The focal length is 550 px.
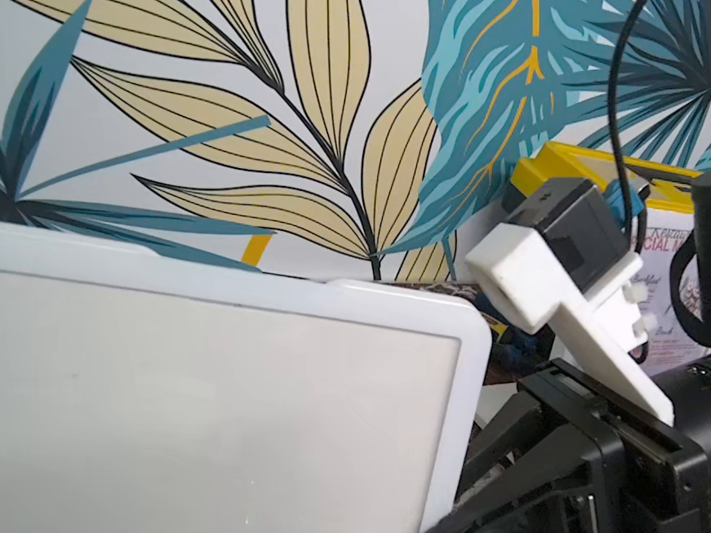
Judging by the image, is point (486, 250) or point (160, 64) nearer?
point (486, 250)

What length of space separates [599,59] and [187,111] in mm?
461

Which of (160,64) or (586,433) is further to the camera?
(160,64)

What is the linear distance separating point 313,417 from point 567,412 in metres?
0.100

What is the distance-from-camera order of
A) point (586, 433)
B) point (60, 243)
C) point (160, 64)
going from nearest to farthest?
point (60, 243) < point (586, 433) < point (160, 64)

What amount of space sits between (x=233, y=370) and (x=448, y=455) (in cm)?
8.1

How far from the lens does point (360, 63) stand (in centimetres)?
56.0

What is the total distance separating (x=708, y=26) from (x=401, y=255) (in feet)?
1.534

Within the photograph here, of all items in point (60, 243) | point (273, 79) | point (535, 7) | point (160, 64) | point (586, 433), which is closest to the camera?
point (60, 243)

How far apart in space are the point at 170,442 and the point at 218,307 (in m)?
0.045

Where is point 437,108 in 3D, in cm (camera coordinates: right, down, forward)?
(9.1, -15.4, 60.7)

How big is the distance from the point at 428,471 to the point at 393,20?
45.9 centimetres

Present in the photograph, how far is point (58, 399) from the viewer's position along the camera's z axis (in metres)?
0.170

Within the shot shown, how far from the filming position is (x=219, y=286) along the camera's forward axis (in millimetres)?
174

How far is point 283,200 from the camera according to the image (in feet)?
1.958

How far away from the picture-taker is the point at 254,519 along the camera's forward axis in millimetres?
189

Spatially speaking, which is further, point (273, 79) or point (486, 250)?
point (273, 79)

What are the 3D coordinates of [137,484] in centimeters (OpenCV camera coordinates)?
(-6.9, 6.7, 17.9)

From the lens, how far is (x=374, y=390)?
186 millimetres

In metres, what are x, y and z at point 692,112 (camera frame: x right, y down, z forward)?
(0.465, -0.196, 0.733)

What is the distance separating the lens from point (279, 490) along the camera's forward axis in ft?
0.618

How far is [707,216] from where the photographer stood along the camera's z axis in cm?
20.6

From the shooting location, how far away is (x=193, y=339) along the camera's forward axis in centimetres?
17.4
